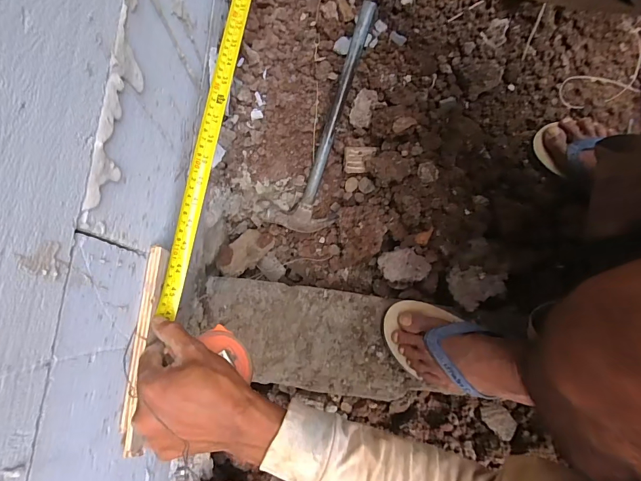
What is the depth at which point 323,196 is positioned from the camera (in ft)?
2.06

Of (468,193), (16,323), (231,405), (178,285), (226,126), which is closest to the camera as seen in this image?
(16,323)

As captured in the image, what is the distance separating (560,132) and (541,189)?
0.10 meters

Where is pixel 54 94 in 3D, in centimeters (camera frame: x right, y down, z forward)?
(-16.5, -9.0, 22.1)

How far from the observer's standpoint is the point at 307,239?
2.115 ft

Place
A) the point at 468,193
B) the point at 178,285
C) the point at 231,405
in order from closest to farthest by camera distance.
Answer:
the point at 231,405
the point at 178,285
the point at 468,193

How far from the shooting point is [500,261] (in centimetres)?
58.5

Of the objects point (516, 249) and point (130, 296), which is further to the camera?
point (516, 249)

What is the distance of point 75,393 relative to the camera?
26.7 centimetres

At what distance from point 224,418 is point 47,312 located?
0.16 meters

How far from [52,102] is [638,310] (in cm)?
32.1

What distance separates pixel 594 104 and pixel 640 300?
65.1 centimetres

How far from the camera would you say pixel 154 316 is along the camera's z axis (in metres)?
0.37

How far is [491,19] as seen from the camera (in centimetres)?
62.4

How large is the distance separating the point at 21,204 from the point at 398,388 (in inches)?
20.69

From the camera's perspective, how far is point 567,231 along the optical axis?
61.8 cm

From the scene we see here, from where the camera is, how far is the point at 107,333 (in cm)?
30.6

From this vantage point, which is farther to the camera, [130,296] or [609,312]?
[130,296]

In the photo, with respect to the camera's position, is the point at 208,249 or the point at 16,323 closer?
the point at 16,323

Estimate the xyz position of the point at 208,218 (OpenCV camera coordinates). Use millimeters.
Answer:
(-175, -33, 571)

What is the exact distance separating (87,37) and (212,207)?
34.0cm

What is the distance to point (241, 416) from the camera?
0.31 metres

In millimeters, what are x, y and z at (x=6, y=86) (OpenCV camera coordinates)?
(-165, -80, 185)
